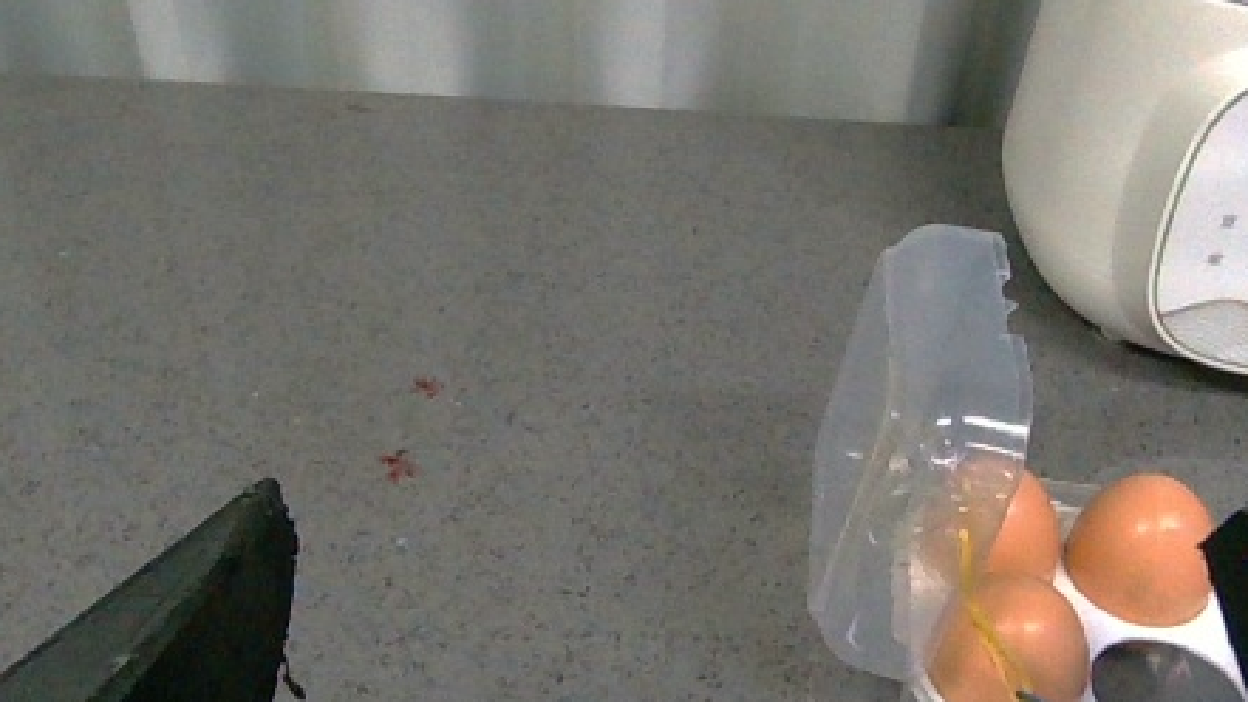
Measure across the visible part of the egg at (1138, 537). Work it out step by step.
Real size ≈ 4.4 cm
Opposite edges: (1135, 620), (1141, 473)
Apparent size = √((1141 - 1135)² + (620 - 473)²) = 147 px
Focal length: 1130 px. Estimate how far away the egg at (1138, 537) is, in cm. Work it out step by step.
Distance = focal length · real size / apparent size = 1130 · 4.4 / 147 = 33.8 cm
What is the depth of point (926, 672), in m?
0.30
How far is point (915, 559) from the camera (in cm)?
27.1
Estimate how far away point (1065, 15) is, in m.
0.47
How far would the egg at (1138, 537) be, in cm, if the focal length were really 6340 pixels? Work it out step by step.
Distance = focal length · real size / apparent size = 6340 · 4.4 / 147 = 189.8 cm
